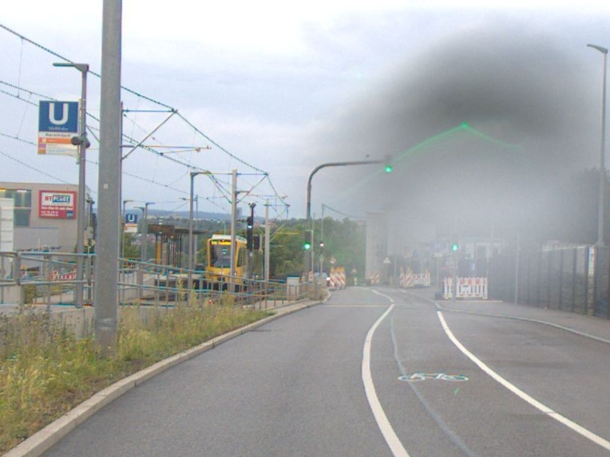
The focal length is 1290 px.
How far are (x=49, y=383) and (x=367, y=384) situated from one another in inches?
168

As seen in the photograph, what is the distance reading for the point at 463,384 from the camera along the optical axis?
16.7m

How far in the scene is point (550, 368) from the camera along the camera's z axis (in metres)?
19.2

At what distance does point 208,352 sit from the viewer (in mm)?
23583

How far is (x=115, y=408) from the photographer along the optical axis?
554 inches

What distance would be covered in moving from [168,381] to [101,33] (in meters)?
5.02

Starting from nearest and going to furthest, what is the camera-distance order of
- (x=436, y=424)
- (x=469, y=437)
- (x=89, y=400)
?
(x=469, y=437) < (x=436, y=424) < (x=89, y=400)

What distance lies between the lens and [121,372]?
17.2 m

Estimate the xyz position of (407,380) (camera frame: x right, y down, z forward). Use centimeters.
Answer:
(140, 198, 1750)

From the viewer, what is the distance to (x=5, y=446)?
406 inches

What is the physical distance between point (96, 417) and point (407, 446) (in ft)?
12.3

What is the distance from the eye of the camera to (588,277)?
136 ft

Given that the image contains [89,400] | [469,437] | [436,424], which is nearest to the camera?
[469,437]

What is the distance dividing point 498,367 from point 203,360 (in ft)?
16.4

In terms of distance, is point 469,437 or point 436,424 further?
point 436,424

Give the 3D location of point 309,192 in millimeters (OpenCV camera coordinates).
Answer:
(221, -1706, 64597)

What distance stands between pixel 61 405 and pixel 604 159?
30281mm

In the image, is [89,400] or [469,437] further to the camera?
[89,400]

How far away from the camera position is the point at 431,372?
61.5 ft

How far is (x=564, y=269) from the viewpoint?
46128 millimetres

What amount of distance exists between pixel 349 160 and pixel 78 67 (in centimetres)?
4230

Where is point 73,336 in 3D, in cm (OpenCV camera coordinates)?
(-353, 158, 1973)
